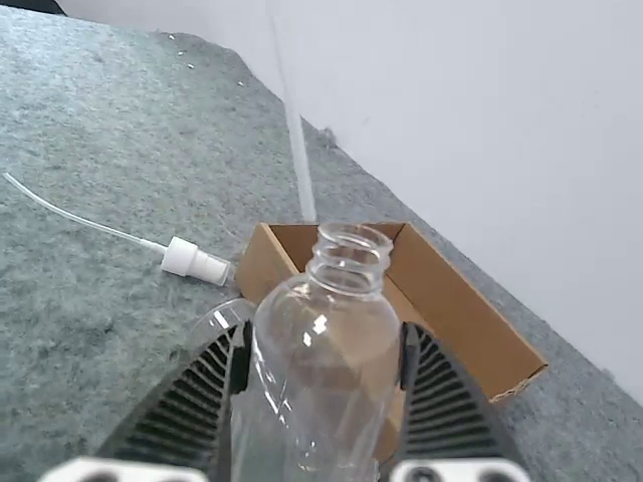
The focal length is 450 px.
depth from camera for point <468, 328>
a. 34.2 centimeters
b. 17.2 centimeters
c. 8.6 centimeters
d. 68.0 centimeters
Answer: a
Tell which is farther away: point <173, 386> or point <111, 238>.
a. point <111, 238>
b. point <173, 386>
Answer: a
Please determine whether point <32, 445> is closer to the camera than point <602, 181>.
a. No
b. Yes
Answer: b
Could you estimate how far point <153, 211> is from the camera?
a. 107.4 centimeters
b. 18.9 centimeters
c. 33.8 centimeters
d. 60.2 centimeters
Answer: c
